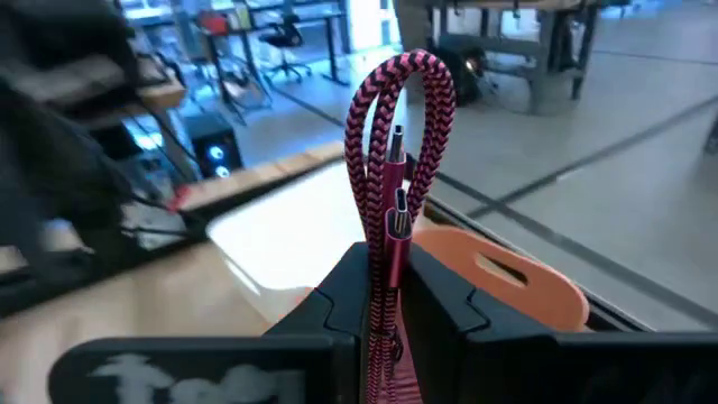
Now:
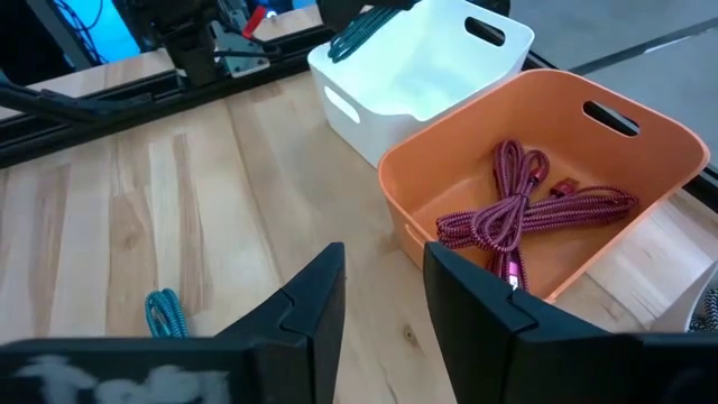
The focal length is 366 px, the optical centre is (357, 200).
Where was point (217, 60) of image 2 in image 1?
[129, 235]
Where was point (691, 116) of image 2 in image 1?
[611, 231]
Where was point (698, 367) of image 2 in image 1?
on the gripper
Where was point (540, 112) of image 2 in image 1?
hidden
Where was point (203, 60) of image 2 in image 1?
[112, 237]
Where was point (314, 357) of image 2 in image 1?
on the gripper
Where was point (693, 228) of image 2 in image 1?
hidden
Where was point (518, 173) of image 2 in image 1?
hidden
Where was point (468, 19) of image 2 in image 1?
hidden
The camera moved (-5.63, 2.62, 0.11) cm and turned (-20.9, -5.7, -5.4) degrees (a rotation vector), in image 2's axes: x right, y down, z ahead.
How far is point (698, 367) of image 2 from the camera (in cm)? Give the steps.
In image 1: it moves with the camera, so can't triangulate
Depth ≈ 3.4 cm
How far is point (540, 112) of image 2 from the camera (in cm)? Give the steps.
In image 1: hidden, so can't triangulate
Depth ≈ 33.1 cm
